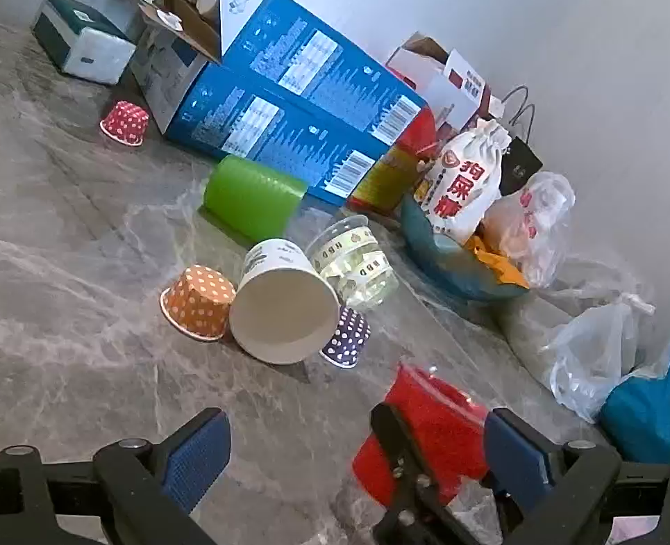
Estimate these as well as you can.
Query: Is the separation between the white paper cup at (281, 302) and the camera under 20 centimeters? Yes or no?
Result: no
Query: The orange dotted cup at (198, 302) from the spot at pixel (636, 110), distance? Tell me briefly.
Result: It's about 110.0 centimeters.
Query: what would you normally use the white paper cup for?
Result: it's normally used for holding drinks.
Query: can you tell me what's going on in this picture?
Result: a gripper is over a grey marbled surface scattered with colorful cups, with blue boxes, a filled bowl and plastic bags along the wall.
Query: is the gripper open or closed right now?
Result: it's open
